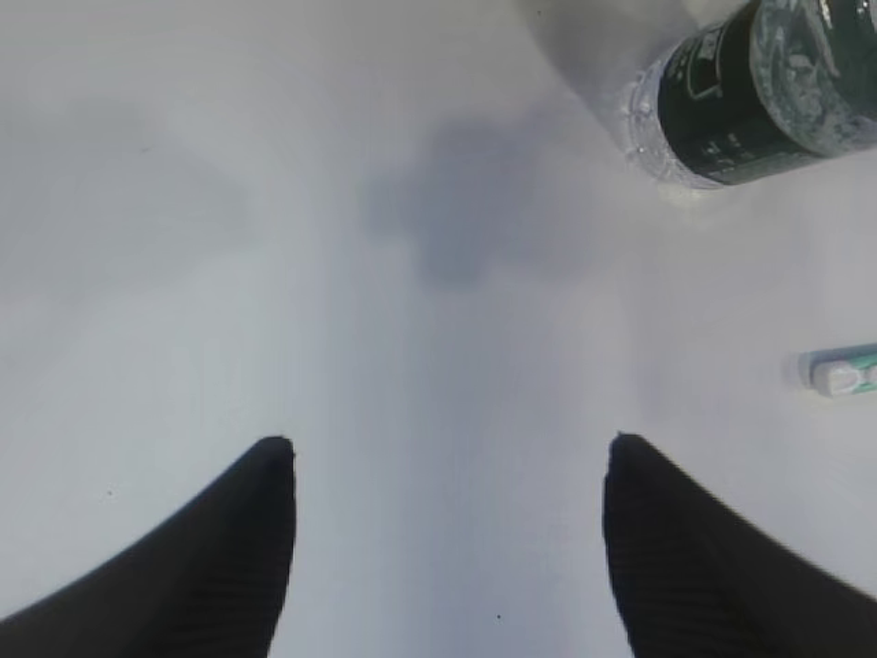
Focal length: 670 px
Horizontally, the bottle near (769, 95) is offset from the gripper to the right.
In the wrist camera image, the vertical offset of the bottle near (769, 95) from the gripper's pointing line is 6 cm up.
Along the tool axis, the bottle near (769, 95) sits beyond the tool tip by 11 cm.
